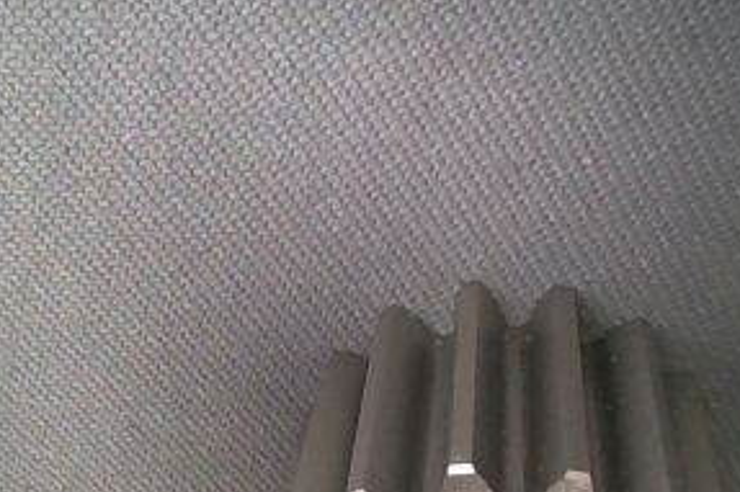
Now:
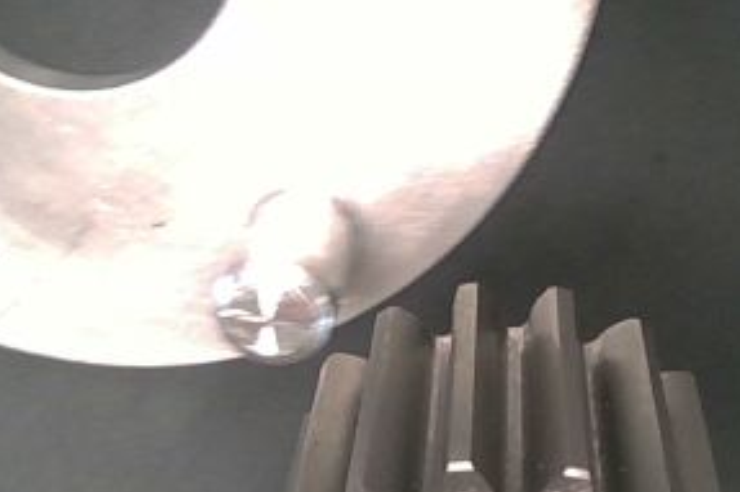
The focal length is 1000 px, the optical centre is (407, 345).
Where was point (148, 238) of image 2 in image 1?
out of view
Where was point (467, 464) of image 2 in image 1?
moved
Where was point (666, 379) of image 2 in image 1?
on the gripper
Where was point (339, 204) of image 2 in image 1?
out of view
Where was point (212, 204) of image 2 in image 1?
out of view
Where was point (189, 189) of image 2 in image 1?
out of view
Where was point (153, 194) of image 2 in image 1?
out of view
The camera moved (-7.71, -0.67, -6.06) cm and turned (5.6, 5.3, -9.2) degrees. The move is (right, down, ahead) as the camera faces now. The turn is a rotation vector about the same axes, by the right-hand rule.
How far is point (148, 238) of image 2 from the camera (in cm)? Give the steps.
Match in image 1: out of view, so can't triangulate
Depth by eye: about 14.7 cm
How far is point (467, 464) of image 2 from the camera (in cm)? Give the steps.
Match in image 1: it moved, so can't triangulate
Depth by eye: about 7.6 cm
